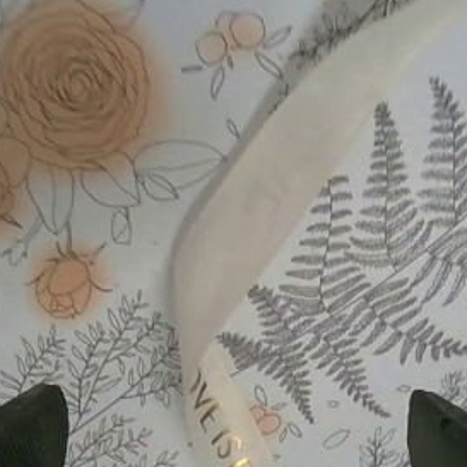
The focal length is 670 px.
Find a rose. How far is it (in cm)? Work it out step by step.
Location: (70, 77)
Edge pixels: (14, 134), (122, 34)
Size in pixels = sqrt((122 - 14)^2 + (134 - 34)^2) = 147 px
Actual size: about 3.9 cm
Distance from the camera = focal length * actual size / size in pixels = 670 * 3.9 / 147 = 17.8 cm
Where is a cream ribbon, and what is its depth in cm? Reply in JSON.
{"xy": [267, 189], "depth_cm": 19.7}
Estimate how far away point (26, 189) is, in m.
0.186
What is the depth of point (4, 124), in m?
0.177
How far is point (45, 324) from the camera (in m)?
0.204
